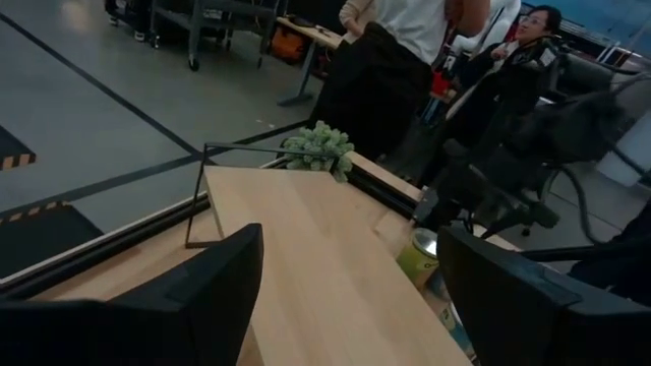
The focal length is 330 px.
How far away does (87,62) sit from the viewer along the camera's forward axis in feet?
8.928

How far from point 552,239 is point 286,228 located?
329.9 cm

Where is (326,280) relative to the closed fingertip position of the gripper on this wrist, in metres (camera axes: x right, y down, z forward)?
(-0.012, 0.079, 0.233)

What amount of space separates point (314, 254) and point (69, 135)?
221.8cm

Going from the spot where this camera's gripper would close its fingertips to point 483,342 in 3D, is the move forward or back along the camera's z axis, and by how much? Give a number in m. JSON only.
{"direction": "back", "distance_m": 0.027}

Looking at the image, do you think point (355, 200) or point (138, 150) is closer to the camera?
point (355, 200)

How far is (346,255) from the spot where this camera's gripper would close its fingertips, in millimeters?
284

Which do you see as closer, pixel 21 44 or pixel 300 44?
pixel 21 44

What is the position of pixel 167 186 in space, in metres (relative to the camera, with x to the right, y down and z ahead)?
(-0.921, 0.002, 1.884)

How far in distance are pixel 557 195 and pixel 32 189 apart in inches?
177.78

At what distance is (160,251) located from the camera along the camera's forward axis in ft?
1.535

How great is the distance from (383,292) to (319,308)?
0.279ft

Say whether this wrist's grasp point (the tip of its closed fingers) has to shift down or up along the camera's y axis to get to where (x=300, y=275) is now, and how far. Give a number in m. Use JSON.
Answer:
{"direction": "down", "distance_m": 0.071}

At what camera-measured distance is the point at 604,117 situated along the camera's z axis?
0.371 metres

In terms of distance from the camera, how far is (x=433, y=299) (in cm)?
58.6

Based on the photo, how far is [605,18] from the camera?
3696 millimetres

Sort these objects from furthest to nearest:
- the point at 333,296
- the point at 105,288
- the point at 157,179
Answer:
the point at 157,179
the point at 105,288
the point at 333,296

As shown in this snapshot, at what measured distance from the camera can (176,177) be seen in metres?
1.979

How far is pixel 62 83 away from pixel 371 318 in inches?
115.89

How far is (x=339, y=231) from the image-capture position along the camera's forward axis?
16.46 inches

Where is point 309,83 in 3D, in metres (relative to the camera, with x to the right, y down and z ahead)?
(-0.230, -1.318, 4.236)

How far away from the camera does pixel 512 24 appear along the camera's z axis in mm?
2265

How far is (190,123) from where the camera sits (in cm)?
254.0

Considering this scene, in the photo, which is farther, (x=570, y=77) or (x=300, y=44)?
(x=300, y=44)

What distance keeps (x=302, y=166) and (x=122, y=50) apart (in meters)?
3.424

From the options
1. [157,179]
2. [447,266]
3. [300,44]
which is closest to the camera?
[447,266]

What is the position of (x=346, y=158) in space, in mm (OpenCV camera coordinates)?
(40, -60, 705)
